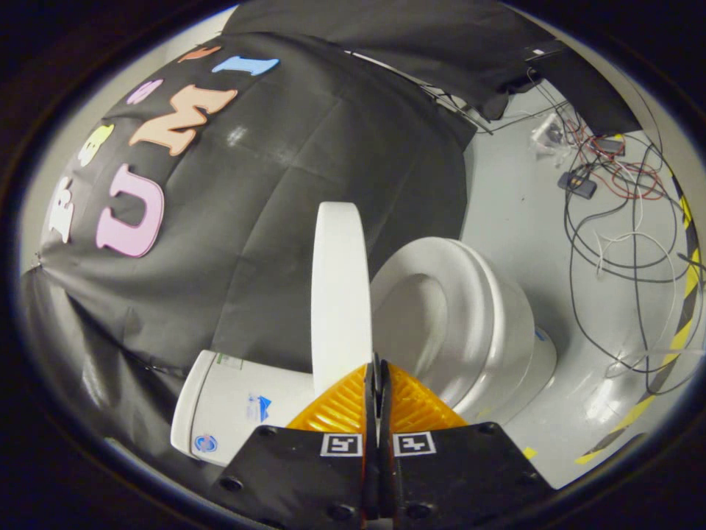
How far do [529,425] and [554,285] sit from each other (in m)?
0.365

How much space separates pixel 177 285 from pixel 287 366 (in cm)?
44.0

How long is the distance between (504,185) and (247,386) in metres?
0.948

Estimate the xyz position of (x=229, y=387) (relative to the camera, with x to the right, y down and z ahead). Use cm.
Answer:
(-23.6, 25.2, 34.7)

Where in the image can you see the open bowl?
(418,324)

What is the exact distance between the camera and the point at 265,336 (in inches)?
25.54

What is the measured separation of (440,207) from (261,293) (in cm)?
63.9

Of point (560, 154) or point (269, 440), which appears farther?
point (560, 154)

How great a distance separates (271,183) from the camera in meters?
0.616

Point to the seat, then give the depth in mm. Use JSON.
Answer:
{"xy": [470, 294], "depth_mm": 184}

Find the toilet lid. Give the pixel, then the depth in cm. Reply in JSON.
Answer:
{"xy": [340, 294], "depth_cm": 15.4}

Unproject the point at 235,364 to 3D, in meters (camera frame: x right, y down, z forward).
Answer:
(-0.251, 0.229, 0.420)

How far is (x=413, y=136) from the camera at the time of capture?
708 mm

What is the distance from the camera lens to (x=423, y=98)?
2.422 feet

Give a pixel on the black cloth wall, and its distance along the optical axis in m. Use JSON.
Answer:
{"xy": [285, 221], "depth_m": 0.639}

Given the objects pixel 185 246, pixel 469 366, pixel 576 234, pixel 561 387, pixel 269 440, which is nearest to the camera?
pixel 269 440

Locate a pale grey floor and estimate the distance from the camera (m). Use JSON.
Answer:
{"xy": [513, 213], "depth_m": 0.588}

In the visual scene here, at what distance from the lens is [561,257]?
401mm

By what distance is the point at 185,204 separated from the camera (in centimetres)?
56.3

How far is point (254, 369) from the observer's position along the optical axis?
42.8 centimetres

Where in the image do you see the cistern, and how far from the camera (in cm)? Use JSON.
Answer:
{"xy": [234, 404], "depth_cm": 31.2}

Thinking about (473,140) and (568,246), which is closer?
(568,246)

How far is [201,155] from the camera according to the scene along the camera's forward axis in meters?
0.549
